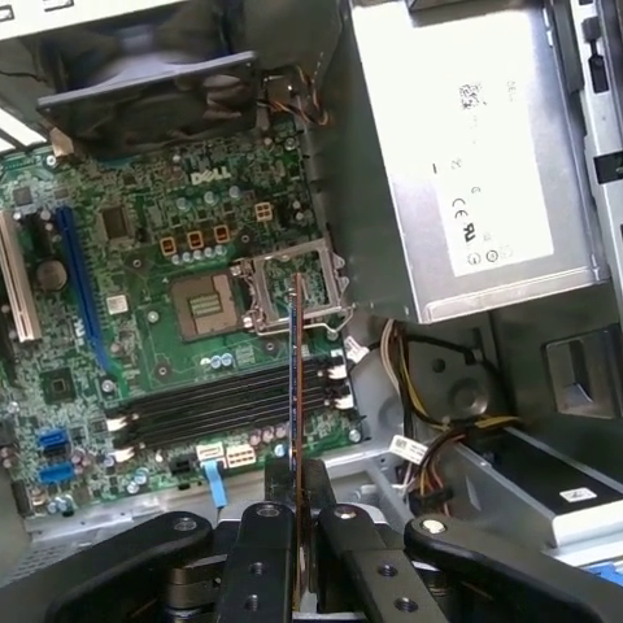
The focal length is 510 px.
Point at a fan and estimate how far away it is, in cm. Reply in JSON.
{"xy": [144, 83], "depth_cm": 20.3}
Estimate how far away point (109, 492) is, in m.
0.355
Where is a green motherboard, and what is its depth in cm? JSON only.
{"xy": [135, 353], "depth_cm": 34.9}
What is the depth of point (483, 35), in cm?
20.3
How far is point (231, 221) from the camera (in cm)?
34.5
